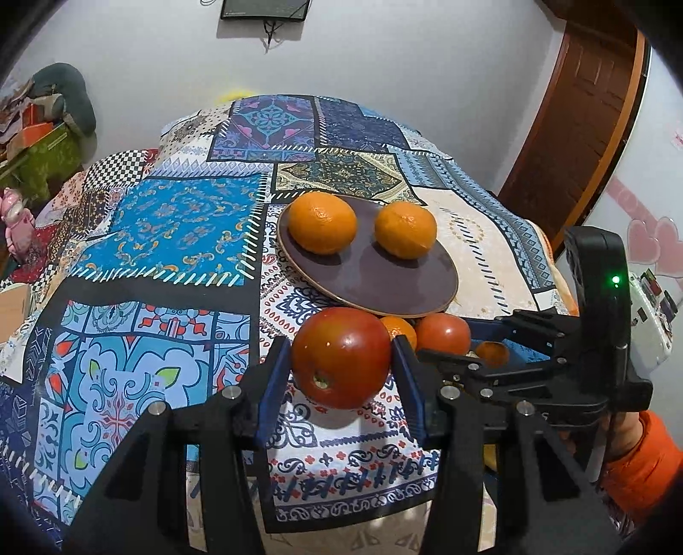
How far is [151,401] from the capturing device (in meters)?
0.116

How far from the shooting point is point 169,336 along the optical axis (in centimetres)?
15.3

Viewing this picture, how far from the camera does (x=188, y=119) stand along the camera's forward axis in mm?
495

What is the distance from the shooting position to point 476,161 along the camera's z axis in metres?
1.780

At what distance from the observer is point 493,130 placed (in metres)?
1.563

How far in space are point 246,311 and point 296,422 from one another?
0.093m

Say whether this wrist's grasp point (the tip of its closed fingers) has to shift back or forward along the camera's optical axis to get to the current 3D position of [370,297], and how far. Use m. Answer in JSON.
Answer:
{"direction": "forward", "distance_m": 0.093}

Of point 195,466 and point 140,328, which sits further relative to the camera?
point 140,328

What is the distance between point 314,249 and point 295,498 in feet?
0.618

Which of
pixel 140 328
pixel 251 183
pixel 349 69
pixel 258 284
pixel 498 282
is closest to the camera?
pixel 140 328

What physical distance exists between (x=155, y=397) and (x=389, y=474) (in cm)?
14.9

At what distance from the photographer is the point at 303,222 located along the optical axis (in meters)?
0.216

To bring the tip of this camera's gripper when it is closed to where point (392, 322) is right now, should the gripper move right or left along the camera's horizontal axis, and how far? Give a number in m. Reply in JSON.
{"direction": "right", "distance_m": 0.035}

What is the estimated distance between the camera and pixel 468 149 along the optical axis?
5.486 ft

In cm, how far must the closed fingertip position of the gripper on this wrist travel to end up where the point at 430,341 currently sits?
8.0

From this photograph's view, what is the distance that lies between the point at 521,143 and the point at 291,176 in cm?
221.5

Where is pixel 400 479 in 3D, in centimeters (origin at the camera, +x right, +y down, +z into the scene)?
(3.4, 11.9, 11.7)

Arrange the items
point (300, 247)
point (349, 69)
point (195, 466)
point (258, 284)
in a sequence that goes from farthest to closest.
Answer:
point (349, 69) → point (300, 247) → point (258, 284) → point (195, 466)

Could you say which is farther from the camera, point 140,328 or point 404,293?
point 404,293

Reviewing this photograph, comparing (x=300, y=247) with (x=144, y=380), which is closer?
(x=144, y=380)

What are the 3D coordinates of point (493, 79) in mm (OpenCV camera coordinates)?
(1056, -1376, 1211)

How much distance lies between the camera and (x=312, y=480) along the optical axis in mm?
108

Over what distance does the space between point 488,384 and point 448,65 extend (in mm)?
1770

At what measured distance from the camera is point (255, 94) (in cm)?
104.2

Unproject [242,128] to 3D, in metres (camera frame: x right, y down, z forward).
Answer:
(-0.198, -0.292, 0.432)

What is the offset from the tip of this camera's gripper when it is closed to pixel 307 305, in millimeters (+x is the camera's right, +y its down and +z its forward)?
(-28, -11, 74)

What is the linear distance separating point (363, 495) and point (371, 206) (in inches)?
12.10
